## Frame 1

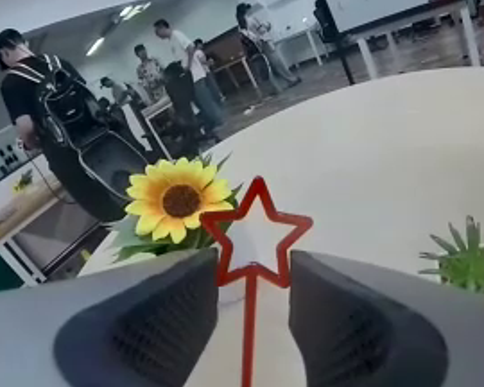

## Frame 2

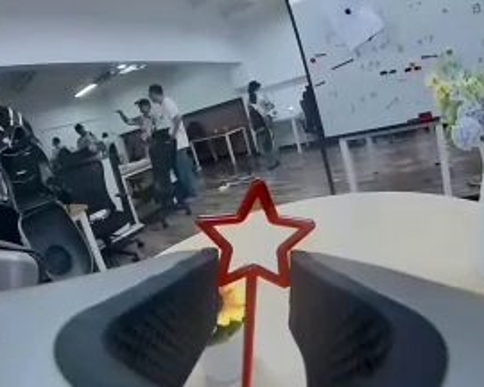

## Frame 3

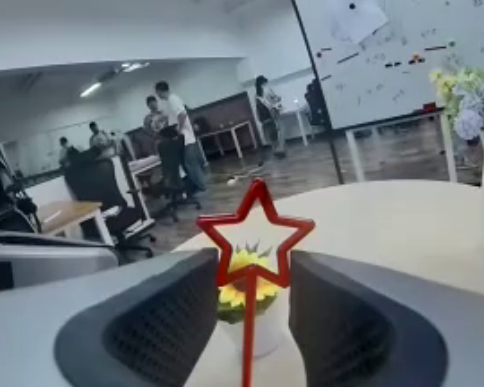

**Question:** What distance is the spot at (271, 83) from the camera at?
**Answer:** The distance from the camera to the spot at (271, 83) comes out to 4.543 m.

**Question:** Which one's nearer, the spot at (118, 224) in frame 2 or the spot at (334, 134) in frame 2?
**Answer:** The nearer to the camera, of the spot at (118, 224) in frame 2 and the spot at (334, 134) in frame 2, is the spot at (334, 134) in frame 2.

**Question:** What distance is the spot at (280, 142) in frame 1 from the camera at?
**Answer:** As far as I can tell, the spot at (280, 142) in frame 1 is 0.625 m from the camera.

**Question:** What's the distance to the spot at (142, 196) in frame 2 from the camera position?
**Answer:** The estimated depth of the spot at (142, 196) in frame 2 from the camera is 3.498 m.

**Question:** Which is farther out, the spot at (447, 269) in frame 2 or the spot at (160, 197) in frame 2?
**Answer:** Between the spot at (447, 269) in frame 2 and the spot at (160, 197) in frame 2, the object deeper in the scene is the spot at (160, 197) in frame 2.

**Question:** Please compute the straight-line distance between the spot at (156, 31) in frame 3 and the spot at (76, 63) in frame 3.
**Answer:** The 3D distance between the spot at (156, 31) in frame 3 and the spot at (76, 63) in frame 3 comes to 1.279 m.

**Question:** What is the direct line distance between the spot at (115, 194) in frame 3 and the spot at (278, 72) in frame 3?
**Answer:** In the real scene, the spot at (115, 194) in frame 3 and the spot at (278, 72) in frame 3 are separated by 3.338 m, point to point.

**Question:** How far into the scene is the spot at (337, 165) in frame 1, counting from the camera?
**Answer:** The camera sees the spot at (337, 165) in frame 1 at a depth of 0.442 m.

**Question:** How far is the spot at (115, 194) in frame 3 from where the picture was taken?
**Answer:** As far as I can tell, the spot at (115, 194) in frame 3 is 2.716 m from the camera.

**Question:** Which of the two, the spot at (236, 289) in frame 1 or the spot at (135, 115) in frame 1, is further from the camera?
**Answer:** Between the spot at (236, 289) in frame 1 and the spot at (135, 115) in frame 1, the greater distance from the camera belongs to the spot at (135, 115) in frame 1.

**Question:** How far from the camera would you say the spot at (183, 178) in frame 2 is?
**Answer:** The spot at (183, 178) in frame 2 sits 3.460 m from the camera.

